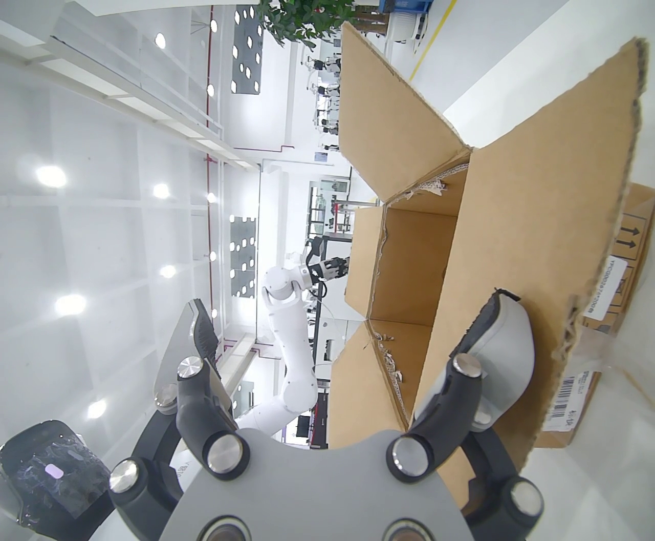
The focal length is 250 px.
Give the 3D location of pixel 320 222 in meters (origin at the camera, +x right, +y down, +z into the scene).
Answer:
(-0.073, -1.168, 5.585)

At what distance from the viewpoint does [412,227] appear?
1.518ft

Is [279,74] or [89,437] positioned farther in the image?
[279,74]

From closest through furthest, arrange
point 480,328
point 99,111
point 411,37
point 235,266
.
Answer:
1. point 480,328
2. point 411,37
3. point 99,111
4. point 235,266

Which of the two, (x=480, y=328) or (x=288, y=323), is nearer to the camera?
(x=480, y=328)

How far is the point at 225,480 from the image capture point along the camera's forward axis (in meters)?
0.06

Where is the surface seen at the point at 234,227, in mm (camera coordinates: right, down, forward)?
(-2191, -1150, 6085)

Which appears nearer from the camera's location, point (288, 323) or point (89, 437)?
point (288, 323)

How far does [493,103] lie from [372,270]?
36.4cm

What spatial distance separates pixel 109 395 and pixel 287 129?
5.67 metres

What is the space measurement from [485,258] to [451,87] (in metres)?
2.54

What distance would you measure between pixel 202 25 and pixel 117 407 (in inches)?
278.10

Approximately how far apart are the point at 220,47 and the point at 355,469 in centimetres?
694.2

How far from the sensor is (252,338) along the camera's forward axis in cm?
656.9

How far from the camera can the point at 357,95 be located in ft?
0.68

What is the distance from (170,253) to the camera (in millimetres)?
4614

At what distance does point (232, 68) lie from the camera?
4911 mm

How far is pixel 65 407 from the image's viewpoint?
3063 mm

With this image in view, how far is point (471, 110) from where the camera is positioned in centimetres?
47.8

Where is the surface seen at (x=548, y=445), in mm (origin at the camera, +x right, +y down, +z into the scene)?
(227, 169, 239)

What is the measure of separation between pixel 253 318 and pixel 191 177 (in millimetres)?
3698

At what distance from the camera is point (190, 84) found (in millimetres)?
4431

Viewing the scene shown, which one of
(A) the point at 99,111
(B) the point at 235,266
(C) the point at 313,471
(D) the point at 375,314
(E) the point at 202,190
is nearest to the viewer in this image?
(C) the point at 313,471
